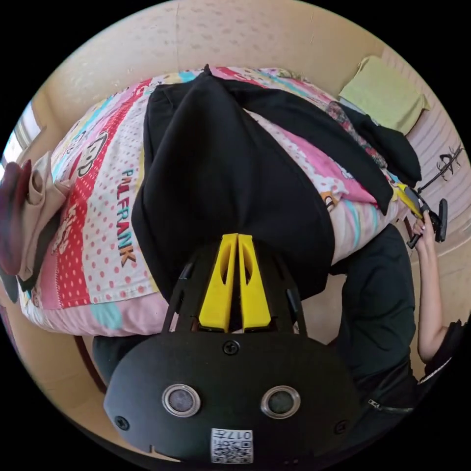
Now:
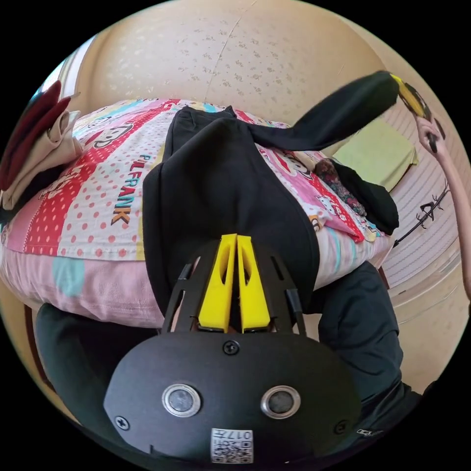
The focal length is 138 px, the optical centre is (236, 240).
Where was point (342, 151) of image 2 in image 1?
[349, 89]
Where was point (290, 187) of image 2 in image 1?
[296, 155]
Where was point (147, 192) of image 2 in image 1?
[138, 230]
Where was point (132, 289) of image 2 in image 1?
[160, 313]
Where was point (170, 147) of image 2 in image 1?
[149, 150]
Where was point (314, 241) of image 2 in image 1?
[327, 224]
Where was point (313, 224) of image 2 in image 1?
[327, 204]
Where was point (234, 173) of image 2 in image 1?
[226, 158]
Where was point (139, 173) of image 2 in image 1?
[127, 199]
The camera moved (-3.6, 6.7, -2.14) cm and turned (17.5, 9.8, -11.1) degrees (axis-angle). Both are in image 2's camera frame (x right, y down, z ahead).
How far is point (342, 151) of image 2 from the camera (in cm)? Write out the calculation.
Same point in image 1: (349, 89)
Lens distortion: too large to triangulate
Depth by eye ≈ 183.1 cm
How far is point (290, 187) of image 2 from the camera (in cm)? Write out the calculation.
Same point in image 1: (296, 155)
Lens distortion: too large to triangulate
Depth by eye ≈ 38.6 cm
